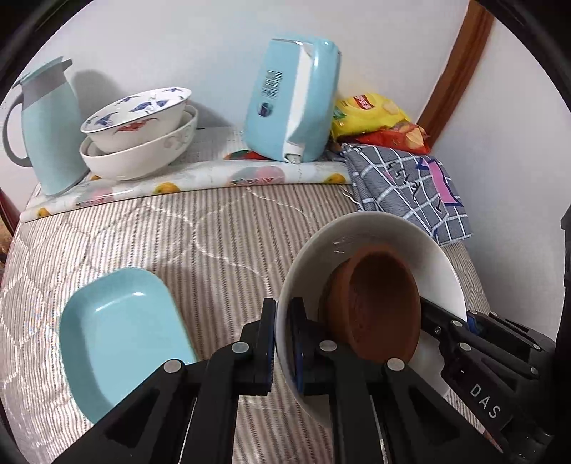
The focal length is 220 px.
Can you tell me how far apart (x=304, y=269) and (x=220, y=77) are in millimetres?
404

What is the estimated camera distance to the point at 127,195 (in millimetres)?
243

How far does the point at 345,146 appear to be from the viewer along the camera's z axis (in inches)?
12.16

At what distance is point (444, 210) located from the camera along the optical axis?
1.073 feet

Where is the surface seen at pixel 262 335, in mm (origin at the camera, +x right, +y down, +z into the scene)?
(-8, 35, 84)

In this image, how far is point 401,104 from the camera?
426 mm

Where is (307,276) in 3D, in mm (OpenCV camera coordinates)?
(13, 15, 114)

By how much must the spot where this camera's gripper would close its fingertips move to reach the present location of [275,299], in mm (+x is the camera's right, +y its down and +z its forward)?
(-6, 19, 96)

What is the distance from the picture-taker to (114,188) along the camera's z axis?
0.235 meters

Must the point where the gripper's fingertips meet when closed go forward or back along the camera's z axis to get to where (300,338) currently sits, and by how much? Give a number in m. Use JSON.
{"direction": "back", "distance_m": 0.047}

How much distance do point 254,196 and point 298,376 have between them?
26.0 centimetres

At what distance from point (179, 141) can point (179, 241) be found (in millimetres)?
134

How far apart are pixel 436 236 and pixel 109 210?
0.537 m

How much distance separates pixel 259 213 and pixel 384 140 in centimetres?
29.4

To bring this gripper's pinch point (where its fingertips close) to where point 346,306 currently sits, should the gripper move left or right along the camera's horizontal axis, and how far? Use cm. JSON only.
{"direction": "right", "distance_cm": 2.8}

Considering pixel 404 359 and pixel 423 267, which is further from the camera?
pixel 423 267

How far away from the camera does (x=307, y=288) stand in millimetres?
117

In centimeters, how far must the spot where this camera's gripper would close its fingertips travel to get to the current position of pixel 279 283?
10.6

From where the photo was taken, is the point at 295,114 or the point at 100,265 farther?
the point at 295,114

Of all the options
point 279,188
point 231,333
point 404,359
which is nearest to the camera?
point 404,359

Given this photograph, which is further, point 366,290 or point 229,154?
point 229,154

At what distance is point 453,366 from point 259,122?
35.3 cm

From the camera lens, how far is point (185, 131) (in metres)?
0.241

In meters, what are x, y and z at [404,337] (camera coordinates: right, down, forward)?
(0.076, 0.055, 0.112)

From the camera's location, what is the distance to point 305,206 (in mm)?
304

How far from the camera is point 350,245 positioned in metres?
0.126

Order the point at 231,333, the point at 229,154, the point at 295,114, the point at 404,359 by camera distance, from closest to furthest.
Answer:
the point at 404,359, the point at 231,333, the point at 295,114, the point at 229,154
